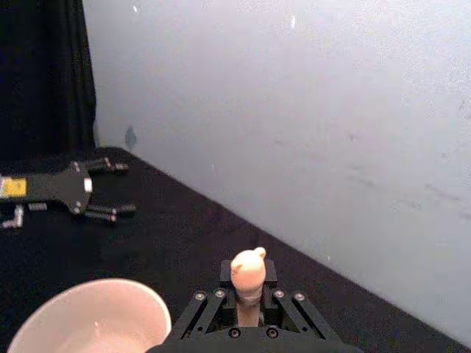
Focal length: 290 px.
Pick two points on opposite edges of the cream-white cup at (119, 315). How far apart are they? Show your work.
Actual size ≈ 12.6 cm
Edge pixels: (31, 315), (169, 315)
Size in the image = 169 − 31 = 138 px
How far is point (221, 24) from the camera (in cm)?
51.5
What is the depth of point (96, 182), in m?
0.669
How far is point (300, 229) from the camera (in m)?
0.507
